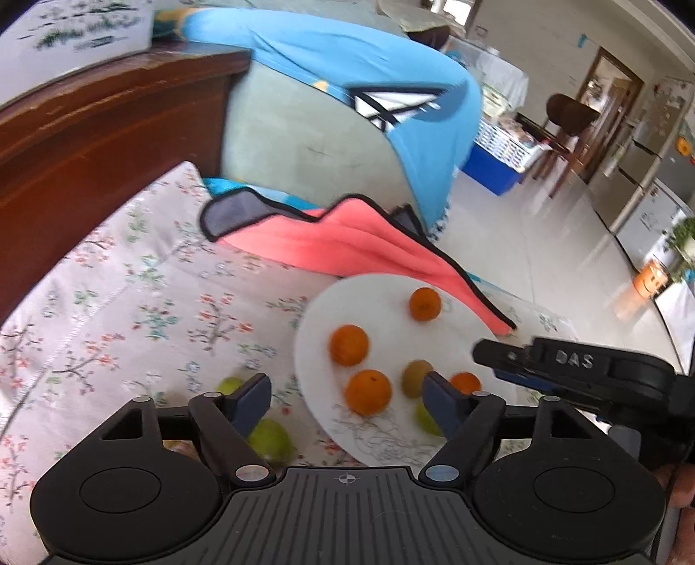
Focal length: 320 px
Operator: Any idea how far the orange at pixel (368, 391) is from the dark wooden cabinet at pixel (100, 144)?
Robot: 30.8 cm.
Operator: What distance separates the orange at pixel (368, 391) from the camera?
Robot: 22.0 cm.
Operator: Compared with pixel (294, 129), is the dark wooden cabinet at pixel (100, 144) closer to the camera? True or false?
Robot: True.
Operator: How far is pixel (94, 427) from me, looking through this camera?
Robot: 16.3 cm.
Operator: Find out if pixel (452, 145) is farther than 20 cm from the camera
True or false?
Robot: True.
Operator: I'd like the distance from the camera to pixel (195, 300).
Robot: 26.1 cm.
Operator: What depth would a depth sensor at the camera report for pixel (421, 98)?
Robot: 29.9 cm.
Operator: Please tell me the depth of pixel (570, 84) as seen from the camera.
Robot: 288.1 cm.
